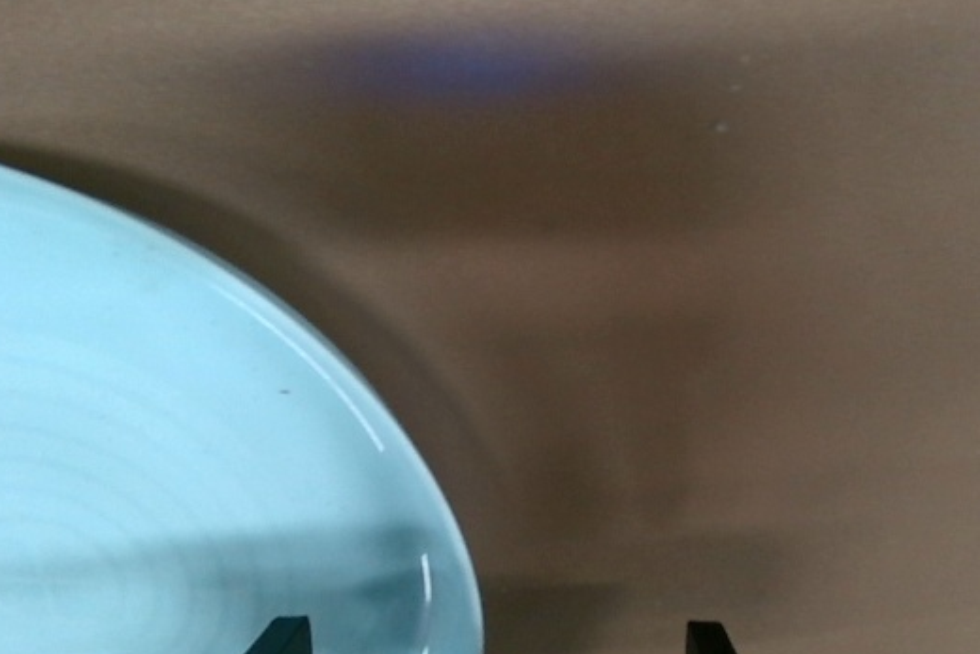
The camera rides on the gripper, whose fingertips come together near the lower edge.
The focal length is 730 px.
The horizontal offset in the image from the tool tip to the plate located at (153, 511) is 7 cm left.
